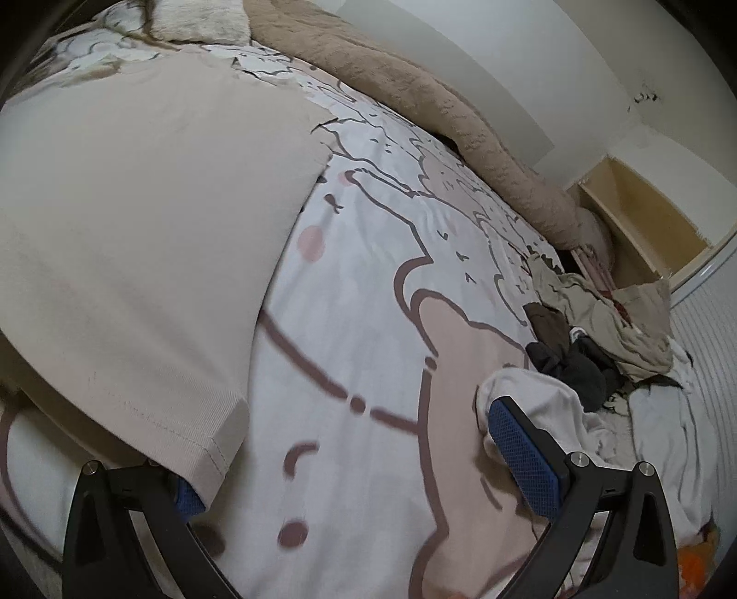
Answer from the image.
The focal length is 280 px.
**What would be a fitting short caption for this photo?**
Gripper handling a shirt on a bed

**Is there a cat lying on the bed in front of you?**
No, there is no cat on the bed.

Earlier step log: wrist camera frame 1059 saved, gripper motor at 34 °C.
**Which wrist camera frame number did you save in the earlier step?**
Frame 1059

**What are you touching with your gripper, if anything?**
The edge of a beige garment

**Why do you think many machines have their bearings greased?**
Grease reduces friction and wear between the moving parts.

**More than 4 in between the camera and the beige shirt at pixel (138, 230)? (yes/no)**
yes

